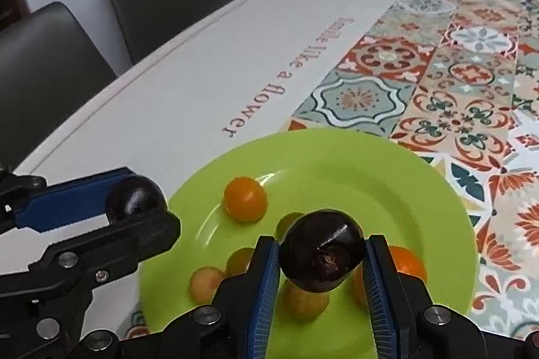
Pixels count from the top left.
Query: If a cord tied at the lens exactly reached the orange at (244, 197), would it be too short for the patterned table runner at (469, 74)?
Result: yes
Query: If I drag the dark fruit at (323, 246) straight away from the patterned table runner at (469, 74), which way does it move in the image, right or left?
Result: left
Query: Which direction, as seen by the camera, would carry the dark fruit at (323, 246) away from the patterned table runner at (469, 74) rather than toward it: right or left?
Result: left
